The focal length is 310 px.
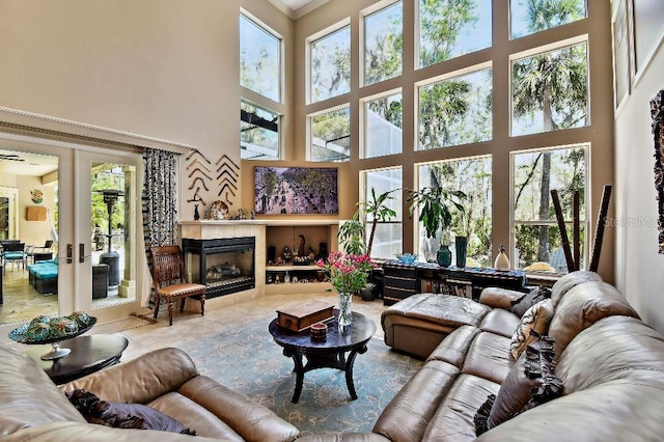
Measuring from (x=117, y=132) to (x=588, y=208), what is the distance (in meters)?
6.34

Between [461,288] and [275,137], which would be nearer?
[461,288]

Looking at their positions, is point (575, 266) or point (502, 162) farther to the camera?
point (502, 162)

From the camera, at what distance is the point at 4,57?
332 centimetres

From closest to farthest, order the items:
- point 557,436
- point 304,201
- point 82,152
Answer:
point 557,436
point 82,152
point 304,201

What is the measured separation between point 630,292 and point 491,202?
218 cm

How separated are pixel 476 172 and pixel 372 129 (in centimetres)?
223

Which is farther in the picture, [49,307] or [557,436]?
[49,307]

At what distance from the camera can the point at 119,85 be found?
422 cm

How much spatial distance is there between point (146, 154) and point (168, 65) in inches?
57.7

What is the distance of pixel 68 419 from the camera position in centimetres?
85

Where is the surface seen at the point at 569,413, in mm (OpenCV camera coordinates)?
(534, 433, 691)

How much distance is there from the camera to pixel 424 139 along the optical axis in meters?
5.54

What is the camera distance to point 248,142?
6383mm

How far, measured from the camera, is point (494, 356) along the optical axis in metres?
2.17

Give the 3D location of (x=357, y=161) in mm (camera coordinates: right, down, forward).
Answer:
(517, -1214, 6246)

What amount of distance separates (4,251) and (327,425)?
4.12 meters

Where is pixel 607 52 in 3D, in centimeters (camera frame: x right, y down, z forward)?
(351, -215, 391)

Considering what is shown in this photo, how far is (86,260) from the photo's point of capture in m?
4.09

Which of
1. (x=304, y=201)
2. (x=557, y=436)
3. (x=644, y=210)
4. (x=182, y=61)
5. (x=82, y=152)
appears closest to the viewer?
(x=557, y=436)

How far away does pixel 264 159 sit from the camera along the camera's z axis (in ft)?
21.8

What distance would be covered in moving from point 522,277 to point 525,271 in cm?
51

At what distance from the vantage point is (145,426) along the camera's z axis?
112 cm
